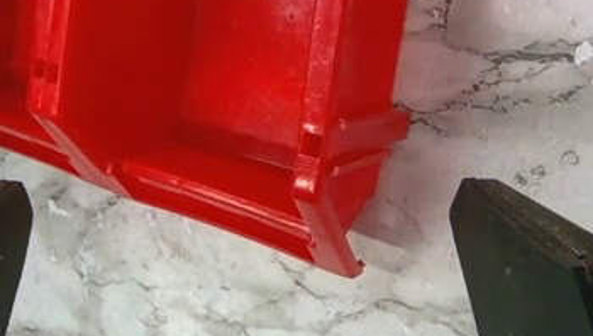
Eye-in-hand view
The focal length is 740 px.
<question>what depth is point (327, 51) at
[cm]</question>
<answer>22 centimetres.</answer>
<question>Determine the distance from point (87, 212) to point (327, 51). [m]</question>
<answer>Just about 0.21 metres.</answer>
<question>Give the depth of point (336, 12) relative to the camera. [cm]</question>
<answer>21 centimetres or so.</answer>
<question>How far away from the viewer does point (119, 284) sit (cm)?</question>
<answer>It's about 38 centimetres away.</answer>
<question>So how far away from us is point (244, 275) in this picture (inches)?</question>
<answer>It's 13 inches away.</answer>
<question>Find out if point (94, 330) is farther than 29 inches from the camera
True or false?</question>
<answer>false</answer>
